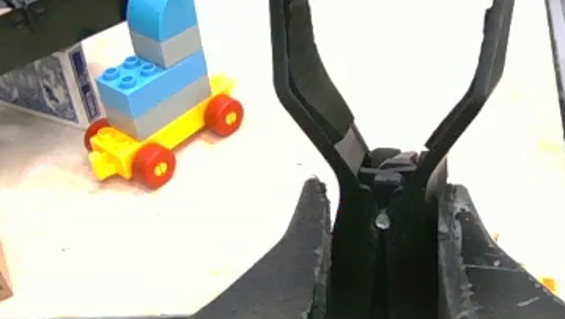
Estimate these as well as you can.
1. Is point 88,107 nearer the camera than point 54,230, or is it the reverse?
point 54,230
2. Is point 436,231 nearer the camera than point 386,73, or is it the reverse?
point 436,231
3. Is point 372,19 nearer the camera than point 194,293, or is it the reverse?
point 194,293
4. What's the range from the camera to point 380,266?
approx. 130 millimeters
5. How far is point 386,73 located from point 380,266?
approx. 424 millimeters
